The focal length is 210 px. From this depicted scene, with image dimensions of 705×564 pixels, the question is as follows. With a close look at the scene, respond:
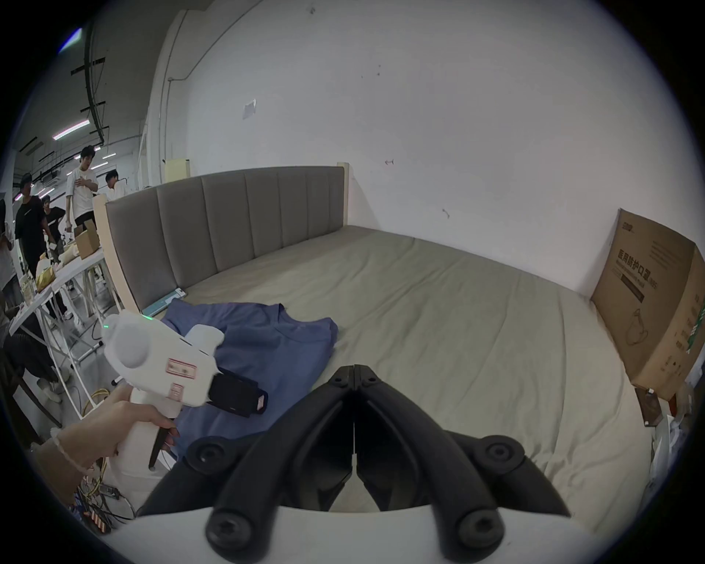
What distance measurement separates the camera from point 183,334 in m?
0.368

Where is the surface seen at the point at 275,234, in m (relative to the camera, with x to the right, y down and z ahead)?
(-0.325, -0.201, 0.823)

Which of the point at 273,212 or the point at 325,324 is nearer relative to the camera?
the point at 325,324

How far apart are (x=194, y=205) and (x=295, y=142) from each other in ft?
3.385

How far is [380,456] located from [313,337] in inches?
13.79

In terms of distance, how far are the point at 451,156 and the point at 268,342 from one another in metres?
1.031

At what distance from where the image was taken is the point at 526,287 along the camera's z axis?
0.634m

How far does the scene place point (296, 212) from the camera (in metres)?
0.878

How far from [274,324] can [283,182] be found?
615mm

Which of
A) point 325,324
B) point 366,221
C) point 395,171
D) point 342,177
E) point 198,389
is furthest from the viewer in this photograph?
point 366,221

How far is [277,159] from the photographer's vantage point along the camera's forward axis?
4.476 ft

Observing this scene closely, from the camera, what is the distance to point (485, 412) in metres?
0.257

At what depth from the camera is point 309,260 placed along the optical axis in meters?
0.746

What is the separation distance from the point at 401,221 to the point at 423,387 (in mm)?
925

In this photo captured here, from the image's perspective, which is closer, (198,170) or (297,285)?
(297,285)

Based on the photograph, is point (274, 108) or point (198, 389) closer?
point (198, 389)

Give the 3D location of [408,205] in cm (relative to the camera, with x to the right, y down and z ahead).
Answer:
(29.4, -40.0, 101.8)

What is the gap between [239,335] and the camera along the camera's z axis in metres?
0.377

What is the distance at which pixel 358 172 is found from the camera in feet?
3.562

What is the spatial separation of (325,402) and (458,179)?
1050 millimetres

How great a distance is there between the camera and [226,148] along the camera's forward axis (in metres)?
1.675

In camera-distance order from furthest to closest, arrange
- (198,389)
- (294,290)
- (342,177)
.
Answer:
(342,177)
(294,290)
(198,389)

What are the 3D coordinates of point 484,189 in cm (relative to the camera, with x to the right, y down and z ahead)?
(60.8, -42.6, 77.2)
